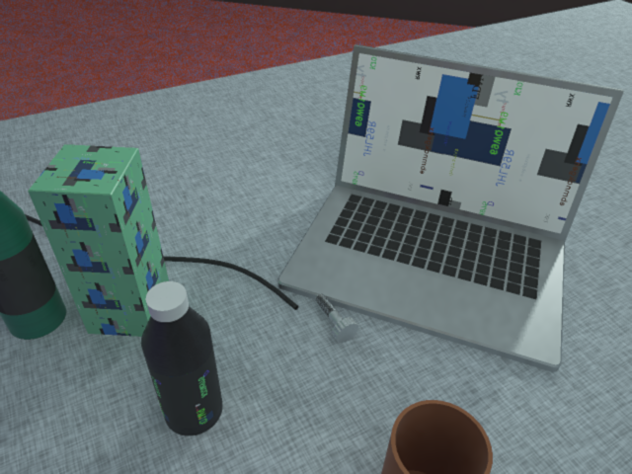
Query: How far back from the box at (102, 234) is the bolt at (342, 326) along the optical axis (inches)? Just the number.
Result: 3.2
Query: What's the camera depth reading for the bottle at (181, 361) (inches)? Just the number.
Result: 16.0
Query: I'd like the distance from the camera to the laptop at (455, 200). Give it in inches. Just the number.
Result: 28.0
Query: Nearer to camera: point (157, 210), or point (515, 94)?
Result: point (515, 94)
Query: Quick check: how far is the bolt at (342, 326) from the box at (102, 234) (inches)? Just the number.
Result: 10.0
